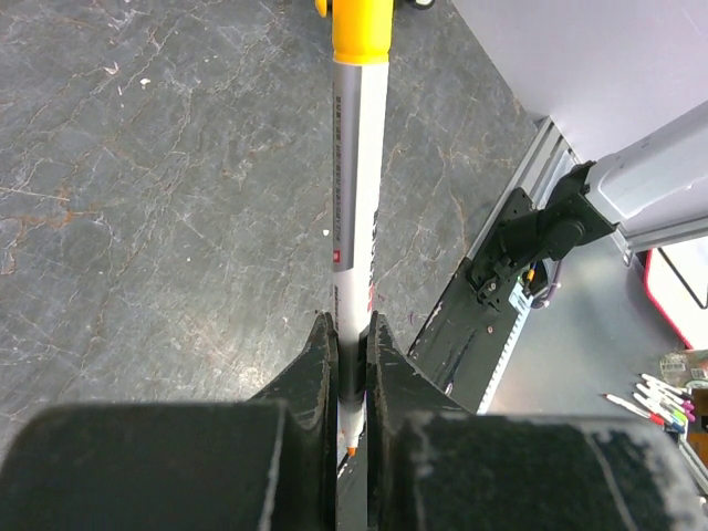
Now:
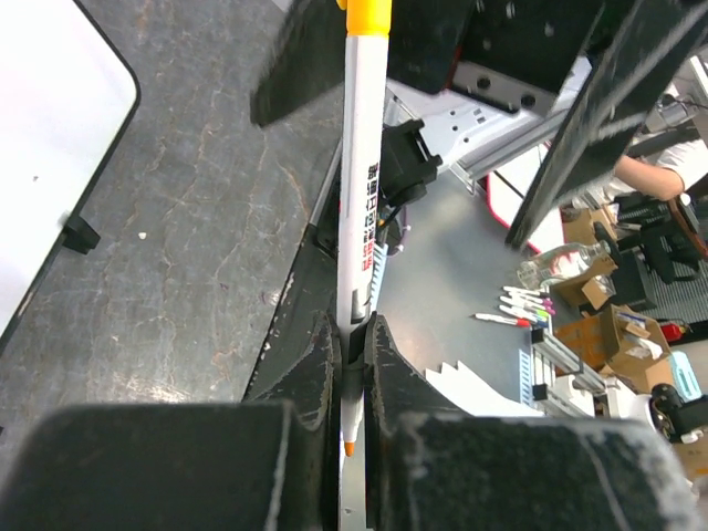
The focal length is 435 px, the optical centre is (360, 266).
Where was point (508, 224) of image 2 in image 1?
[662, 308]
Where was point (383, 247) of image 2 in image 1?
[528, 297]
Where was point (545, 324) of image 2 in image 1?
[681, 429]
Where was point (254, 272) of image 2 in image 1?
[409, 291]
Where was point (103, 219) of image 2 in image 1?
[299, 210]
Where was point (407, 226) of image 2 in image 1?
[558, 283]
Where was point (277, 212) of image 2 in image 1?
[440, 239]
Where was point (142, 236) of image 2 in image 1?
[325, 233]
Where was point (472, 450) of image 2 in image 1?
on the gripper
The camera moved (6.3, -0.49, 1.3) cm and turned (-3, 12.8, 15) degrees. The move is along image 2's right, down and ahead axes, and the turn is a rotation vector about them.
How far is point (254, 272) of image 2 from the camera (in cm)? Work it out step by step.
Same point in image 1: (409, 291)
Lens distortion: small
Corrected for the turn = (409, 291) rotated by (3, -12.8, -15) degrees = (314, 268)
Disparity in x = 314 − 254 = 60 px
Pixels from centre = 314 − 360 = -46 px
Depth = (focal length × move right − pixels from centre × move ahead) / disparity = (435 × 6.3 − (-46) × 1.3) / 60 = (2740.5 − (-59.8)) / 60 = 2800.3 / 60 = 46.7 cm
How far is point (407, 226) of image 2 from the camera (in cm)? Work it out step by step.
Same point in image 1: (558, 283)
Lens distortion: small
Corrected for the turn = (558, 283) rotated by (3, -12.8, -15) degrees = (446, 224)
Disparity in x = 446 − 407 = 39 px
Pixels from centre = 446 − 360 = 86 px
Depth = (focal length × move right − pixels from centre × move ahead) / disparity = (435 × 6.3 − 86 × 1.3) / 39 = (2740.5 − 111.8) / 39 = 2628.7 / 39 = 67.4 cm
